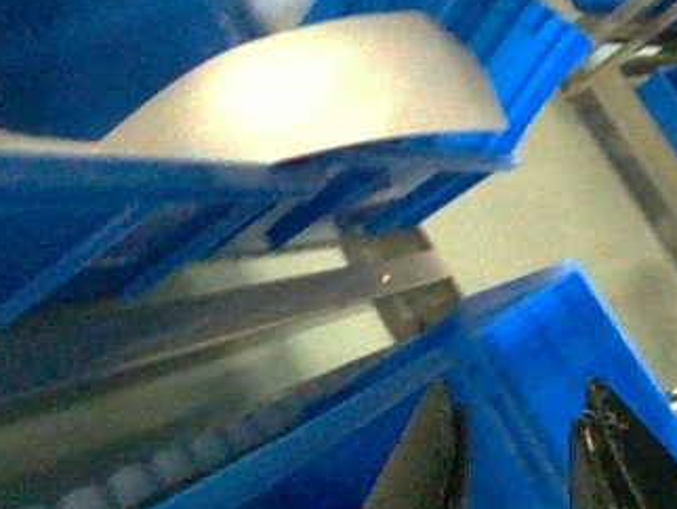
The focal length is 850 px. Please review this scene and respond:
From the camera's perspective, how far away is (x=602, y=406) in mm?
89

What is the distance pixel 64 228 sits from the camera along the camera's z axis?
37.0 cm

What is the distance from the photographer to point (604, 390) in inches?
3.62

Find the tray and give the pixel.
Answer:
(312, 97)

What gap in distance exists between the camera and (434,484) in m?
0.08

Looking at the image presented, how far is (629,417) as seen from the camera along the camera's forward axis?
0.275 feet

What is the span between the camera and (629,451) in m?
0.08
